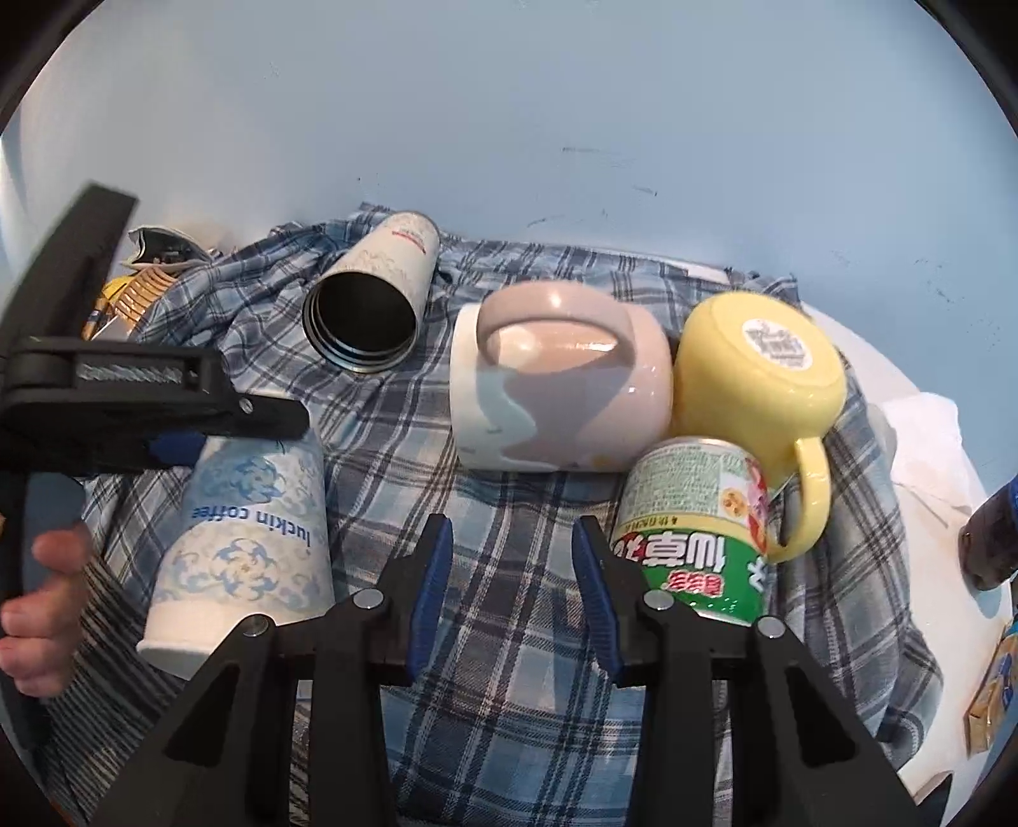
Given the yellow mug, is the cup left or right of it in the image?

left

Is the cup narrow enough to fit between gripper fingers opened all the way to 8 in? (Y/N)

Y

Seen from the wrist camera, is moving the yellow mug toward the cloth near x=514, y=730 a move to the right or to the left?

left

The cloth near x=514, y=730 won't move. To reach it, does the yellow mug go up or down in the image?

down

